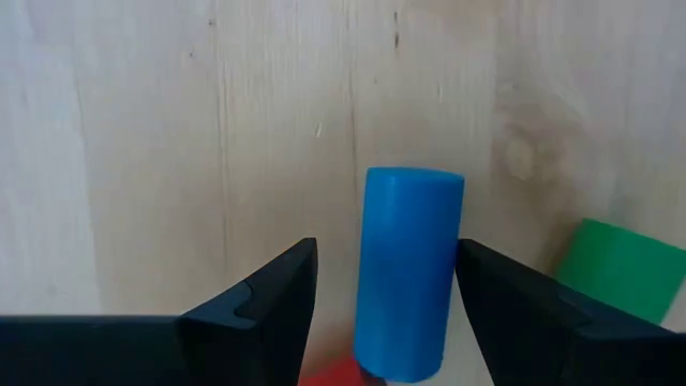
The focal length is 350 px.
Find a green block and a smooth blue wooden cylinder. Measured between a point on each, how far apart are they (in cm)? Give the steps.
Green block: pixel (625, 268), depth ≈ 10.1 cm
Smooth blue wooden cylinder: pixel (413, 196), depth ≈ 9.3 cm
Offset in the image plane ≈ 6.7 cm
Depth offset = 10.1 - 9.3 = 0.8 cm
Straight-line distance = √(offset in the image plane² + depth offset²) = √(6.7² + 0.8²) = 6.7 cm
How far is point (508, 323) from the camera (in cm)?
7.5
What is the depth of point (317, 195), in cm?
12.2
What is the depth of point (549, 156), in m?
0.123
